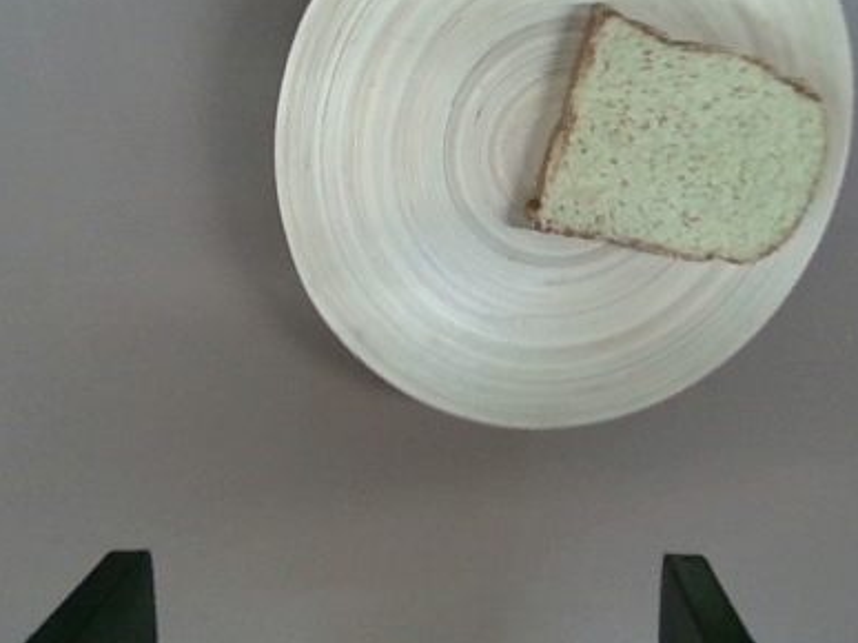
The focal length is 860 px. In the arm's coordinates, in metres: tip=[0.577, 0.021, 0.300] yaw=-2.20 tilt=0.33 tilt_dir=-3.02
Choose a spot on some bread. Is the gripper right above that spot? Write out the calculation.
Bread: pixel (683, 149)
Going straight down, the gripper lands at: (309, 231)
Error right in the image ≈ 0.197 m
Error up in the image ≈ 0.028 m
Image right, in the arm's axes = (cos(yaw), sin(yaw)) = (cos(-2.20), sin(-2.20)) = (-0.589, -0.808)
Image up, in the arm's axes = (-sin(yaw), cos(yaw)) = (0.808, -0.589)
Move = error right × image right + error up × image up = 0.197 × (-0.589, -0.808) + 0.028 × (0.808, -0.589) = (-0.093, -0.176) m
Target = tip + move = (0.577, 0.021) + (-0.093, -0.176) = (0.484, -0.155) m
Distance to move = √((-0.093)² + (-0.176)²) = 0.199 m
Lined up (within 0.02 m)? 0.199 ≥ 0.02, so no
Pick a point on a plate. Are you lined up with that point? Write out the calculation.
Plate: pixel (437, 36)
Going straight down, the gripper lands at: (309, 231)
Error right in the image ≈ 0.070 m
Error up in the image ≈ 0.089 m
Image right, in the arm's axes = (cos(yaw), sin(yaw)) = (cos(-2.20), sin(-2.20)) = (-0.589, -0.808)
Image up, in the arm's axes = (-sin(yaw), cos(yaw)) = (0.808, -0.589)
Move = error right × image right + error up × image up = 0.070 × (-0.589, -0.808) + 0.089 × (0.808, -0.589) = (0.031, -0.109) m
Target = tip + move = (0.577, 0.021) + (0.031, -0.109) = (0.608, -0.088) m
Distance to move = √(0.031² + (-0.109)²) = 0.113 m
Lined up (within 0.02 m)? 0.113 ≥ 0.02, so no
